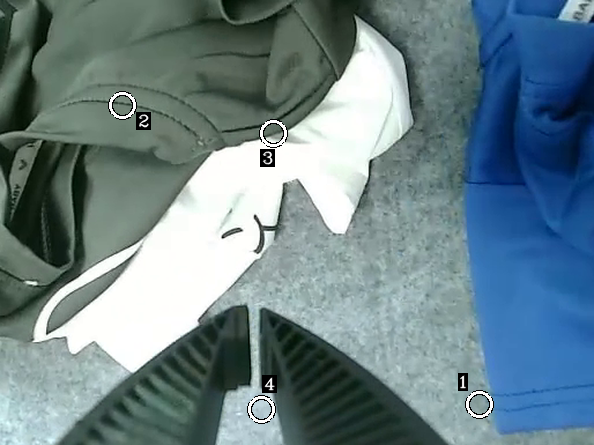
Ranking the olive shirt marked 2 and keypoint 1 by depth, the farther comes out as keypoint 1.
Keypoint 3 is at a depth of 0.191 metres.
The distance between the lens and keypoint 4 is 0.248 metres.
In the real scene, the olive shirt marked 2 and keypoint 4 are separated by 0.152 metres, point to point.
